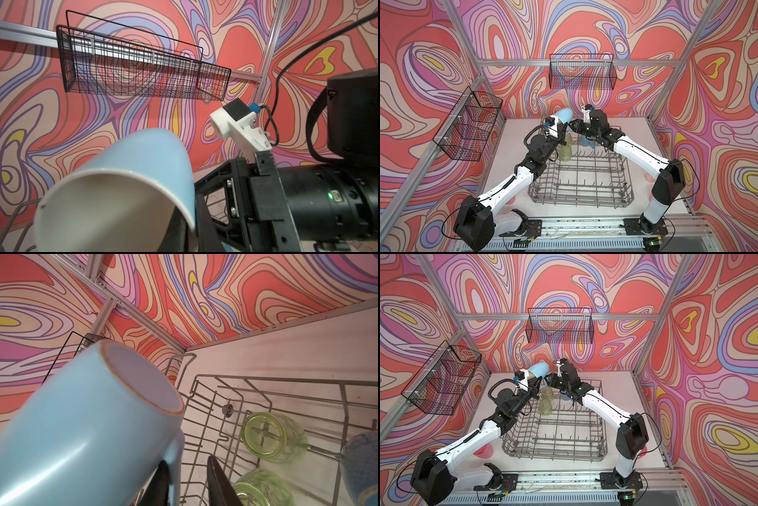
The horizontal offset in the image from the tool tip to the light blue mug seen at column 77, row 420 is 1.6in to the left.
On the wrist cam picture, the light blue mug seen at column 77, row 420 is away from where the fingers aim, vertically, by 2.0in up.
